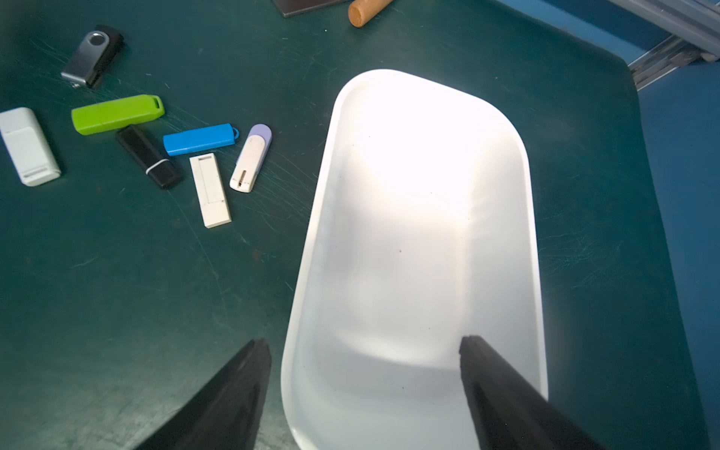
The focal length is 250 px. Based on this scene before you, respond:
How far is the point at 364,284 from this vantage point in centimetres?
22.1

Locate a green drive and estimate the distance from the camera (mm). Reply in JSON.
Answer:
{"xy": [116, 113], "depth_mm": 206}

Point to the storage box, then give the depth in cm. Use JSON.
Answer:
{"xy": [409, 253], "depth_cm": 23.9}

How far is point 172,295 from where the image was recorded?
0.187 meters

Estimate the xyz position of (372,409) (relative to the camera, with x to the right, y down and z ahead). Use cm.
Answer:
(1.1, 13.5, 18.9)

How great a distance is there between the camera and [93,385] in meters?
0.162

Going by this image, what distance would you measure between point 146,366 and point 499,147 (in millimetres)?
322

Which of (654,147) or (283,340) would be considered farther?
(654,147)

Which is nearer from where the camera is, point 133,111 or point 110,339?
point 110,339

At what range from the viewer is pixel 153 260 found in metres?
0.190

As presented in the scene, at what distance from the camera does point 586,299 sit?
0.276 m

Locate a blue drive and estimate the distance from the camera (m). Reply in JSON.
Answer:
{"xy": [199, 139], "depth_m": 0.218}

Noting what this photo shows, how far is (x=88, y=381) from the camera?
0.533ft

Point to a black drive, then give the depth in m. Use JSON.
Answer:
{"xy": [150, 156], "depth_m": 0.204}

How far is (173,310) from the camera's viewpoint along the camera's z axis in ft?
0.605

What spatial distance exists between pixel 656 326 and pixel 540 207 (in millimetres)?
179

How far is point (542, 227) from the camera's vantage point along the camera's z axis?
0.951 ft

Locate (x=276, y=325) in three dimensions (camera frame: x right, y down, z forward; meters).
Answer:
(-0.064, 0.079, 0.197)

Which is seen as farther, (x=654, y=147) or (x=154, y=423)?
(x=654, y=147)

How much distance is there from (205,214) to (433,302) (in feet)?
0.686

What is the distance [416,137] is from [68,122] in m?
0.298
